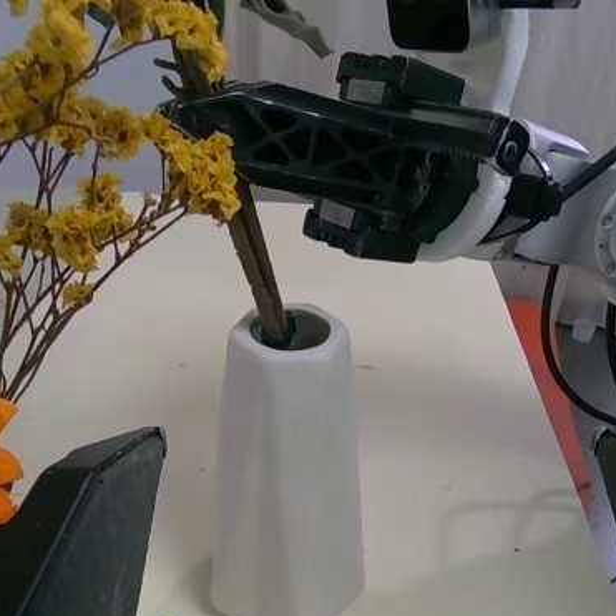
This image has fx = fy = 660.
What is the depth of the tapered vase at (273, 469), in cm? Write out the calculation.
Actual span: about 5.9 cm
Edge pixels: (214, 467), (357, 473)
Apparent span = sqrt((357 - 214)^2 + (473 - 467)^2) = 143 px
Depth = focal length * actual span / apparent span = 660 * 5.9 / 143 = 27.2 cm
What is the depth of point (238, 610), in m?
0.294
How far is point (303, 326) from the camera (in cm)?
24.6
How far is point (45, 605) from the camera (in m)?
0.062
